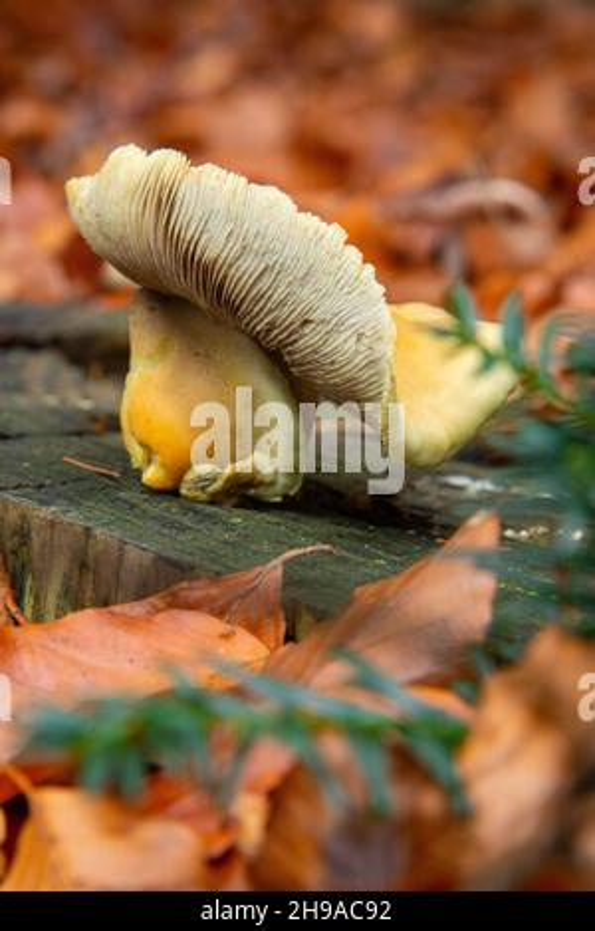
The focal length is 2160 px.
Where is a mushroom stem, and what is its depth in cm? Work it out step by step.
Pixel: (189, 384)
Edges: (141, 290), (256, 497)
Size in the image = sqrt((256 - 141)^2 + (497 - 290)^2) = 237 px
Actual size ≈ 4.4 cm
Distance from the camera = focal length * actual size / size in the image = 2160 * 4.4 / 237 = 40.1 cm
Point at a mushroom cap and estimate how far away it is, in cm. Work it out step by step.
Pixel: (242, 265)
Edges: (84, 177), (389, 356)
Size in the image = sqrt((389 - 84)^2 + (356 - 177)^2) = 354 px
Actual size ≈ 6.2 cm
Distance from the camera = focal length * actual size / size in the image = 2160 * 6.2 / 354 = 37.8 cm
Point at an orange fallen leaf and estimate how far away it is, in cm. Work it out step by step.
Pixel: (405, 618)
Edges: (292, 679), (496, 544)
Size in the image = sqrt((496 - 292)^2 + (679 - 544)^2) = 245 px
Actual size ≈ 3.6 cm
Distance from the camera = focal length * actual size / size in the image = 2160 * 3.6 / 245 = 31.7 cm
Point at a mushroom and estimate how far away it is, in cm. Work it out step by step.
Pixel: (262, 324)
Edges: (72, 213), (465, 439)
Size in the image = sqrt((465 - 72)^2 + (439 - 213)^2) = 453 px
Actual size ≈ 8.2 cm
Distance from the camera = focal length * actual size / size in the image = 2160 * 8.2 / 453 = 39.1 cm
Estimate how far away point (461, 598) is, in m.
0.32
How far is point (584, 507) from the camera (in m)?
0.29
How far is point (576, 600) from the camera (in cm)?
31.0
